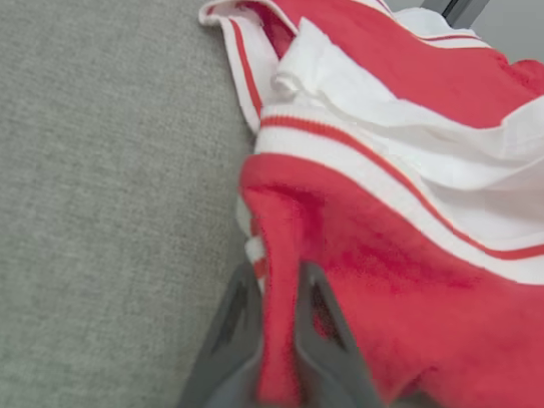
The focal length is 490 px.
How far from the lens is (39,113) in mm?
141

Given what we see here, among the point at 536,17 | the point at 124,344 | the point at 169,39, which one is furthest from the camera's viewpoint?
the point at 536,17

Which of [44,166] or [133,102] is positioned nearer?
[44,166]

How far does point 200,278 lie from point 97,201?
0.033 m

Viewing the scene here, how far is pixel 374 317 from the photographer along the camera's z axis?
11.2 cm

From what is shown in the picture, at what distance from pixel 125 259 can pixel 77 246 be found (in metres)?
0.011

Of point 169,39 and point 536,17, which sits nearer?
point 169,39

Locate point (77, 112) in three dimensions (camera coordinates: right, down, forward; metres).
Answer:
(-0.056, -0.026, 0.146)

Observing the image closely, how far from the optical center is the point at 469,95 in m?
0.229

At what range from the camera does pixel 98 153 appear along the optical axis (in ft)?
0.454

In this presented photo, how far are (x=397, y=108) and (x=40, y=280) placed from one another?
0.410 feet

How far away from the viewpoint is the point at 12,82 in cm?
14.6

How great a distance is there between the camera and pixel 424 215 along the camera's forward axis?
0.405 feet

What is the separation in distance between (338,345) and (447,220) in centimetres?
7.5

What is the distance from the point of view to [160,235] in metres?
0.128

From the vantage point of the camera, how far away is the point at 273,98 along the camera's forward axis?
16.5 centimetres

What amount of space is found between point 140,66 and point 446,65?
0.150 metres

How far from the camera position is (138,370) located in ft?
0.337

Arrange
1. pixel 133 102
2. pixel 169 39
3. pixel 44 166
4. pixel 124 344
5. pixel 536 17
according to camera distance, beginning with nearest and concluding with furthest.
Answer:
1. pixel 124 344
2. pixel 44 166
3. pixel 133 102
4. pixel 169 39
5. pixel 536 17

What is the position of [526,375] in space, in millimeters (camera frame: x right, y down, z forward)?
(69, 46, 126)

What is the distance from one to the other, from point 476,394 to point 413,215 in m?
0.048

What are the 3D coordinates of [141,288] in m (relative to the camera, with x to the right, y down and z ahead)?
(-0.030, 0.020, 0.116)
